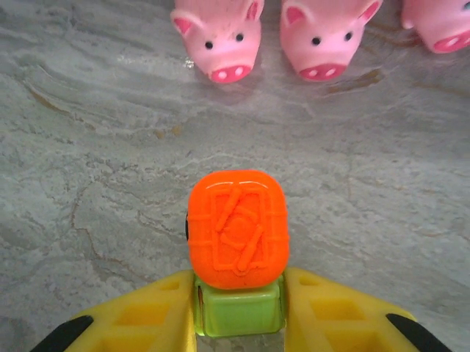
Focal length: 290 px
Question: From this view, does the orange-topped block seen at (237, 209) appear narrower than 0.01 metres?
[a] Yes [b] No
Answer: b

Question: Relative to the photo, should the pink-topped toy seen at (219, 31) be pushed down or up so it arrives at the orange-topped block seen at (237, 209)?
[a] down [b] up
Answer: a

